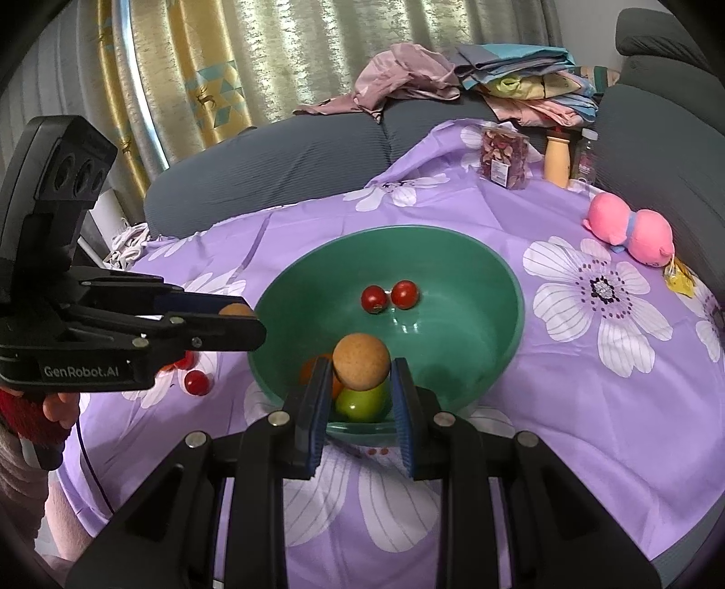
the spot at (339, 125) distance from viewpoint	57 cm
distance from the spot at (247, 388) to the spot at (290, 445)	18 cm
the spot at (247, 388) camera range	23 cm
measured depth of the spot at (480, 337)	23 cm
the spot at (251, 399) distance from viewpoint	20 cm
